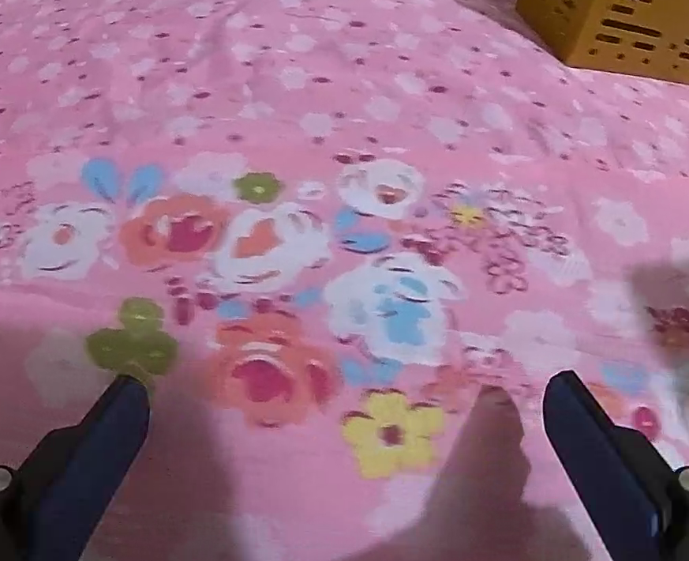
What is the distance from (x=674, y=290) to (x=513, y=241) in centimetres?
7.0

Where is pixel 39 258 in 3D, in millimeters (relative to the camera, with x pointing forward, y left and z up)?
(139, 101, 5)

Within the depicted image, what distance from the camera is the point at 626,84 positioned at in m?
0.24

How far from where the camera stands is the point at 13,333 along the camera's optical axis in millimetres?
124

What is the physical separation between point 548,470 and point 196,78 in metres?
0.20

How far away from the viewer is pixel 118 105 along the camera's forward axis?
0.606 feet

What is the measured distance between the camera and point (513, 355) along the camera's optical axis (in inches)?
5.41

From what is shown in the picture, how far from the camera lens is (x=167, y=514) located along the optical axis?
10.5 cm

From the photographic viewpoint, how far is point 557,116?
206 mm

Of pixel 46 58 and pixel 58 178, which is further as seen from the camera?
pixel 46 58

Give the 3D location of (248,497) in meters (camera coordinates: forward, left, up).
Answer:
(0.110, 0.023, -0.054)

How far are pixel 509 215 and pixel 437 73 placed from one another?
88mm

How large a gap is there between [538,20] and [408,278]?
21.6cm

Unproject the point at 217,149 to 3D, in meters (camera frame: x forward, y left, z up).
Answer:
(0.173, 0.047, 0.048)

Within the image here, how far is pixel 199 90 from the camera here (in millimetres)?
193

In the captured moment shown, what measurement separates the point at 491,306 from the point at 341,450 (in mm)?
64

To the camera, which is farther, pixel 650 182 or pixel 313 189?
pixel 650 182

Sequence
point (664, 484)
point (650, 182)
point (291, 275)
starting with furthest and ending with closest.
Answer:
point (650, 182), point (291, 275), point (664, 484)

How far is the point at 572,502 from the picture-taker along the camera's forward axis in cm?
11.3

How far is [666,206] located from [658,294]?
0.172 feet

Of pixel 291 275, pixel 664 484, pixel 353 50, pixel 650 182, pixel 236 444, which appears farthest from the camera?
pixel 353 50

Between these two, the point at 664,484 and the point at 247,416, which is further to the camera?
the point at 247,416

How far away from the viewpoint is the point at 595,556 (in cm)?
10.4
